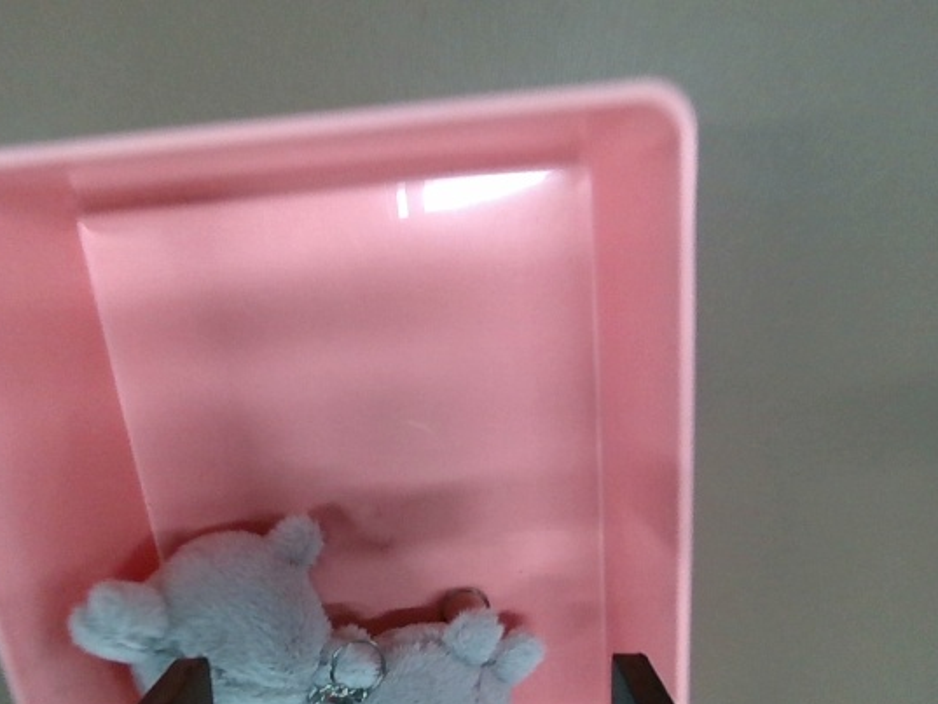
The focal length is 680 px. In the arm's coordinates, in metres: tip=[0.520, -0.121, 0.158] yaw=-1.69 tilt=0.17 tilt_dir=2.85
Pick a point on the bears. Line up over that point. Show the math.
Bears: pixel (313, 673)
Where the gripper would land: (439, 455)
Gap right in the picture ≈ -0.053 m
Gap up in the picture ≈ -0.078 m
Picture right, in the arm's axes = (cos(yaw), sin(yaw)) = (cos(-1.69), sin(-1.69)) = (-0.119, -0.993)
Picture up, in the arm's axes = (-sin(yaw), cos(yaw)) = (0.993, -0.119)
Move = gap right × picture right + gap up × picture up = -0.053 × (-0.119, -0.993) + (-0.078) × (0.993, -0.119) = (-0.071, 0.062) m
New position = tip + move = (0.520, -0.121) + (-0.071, 0.062) = (0.449, -0.059) m
Distance to move = √((-0.071)² + 0.062²) = 0.094 m
Lined up before moving (within 0.02 m)? 0.094 ≥ 0.02, so no
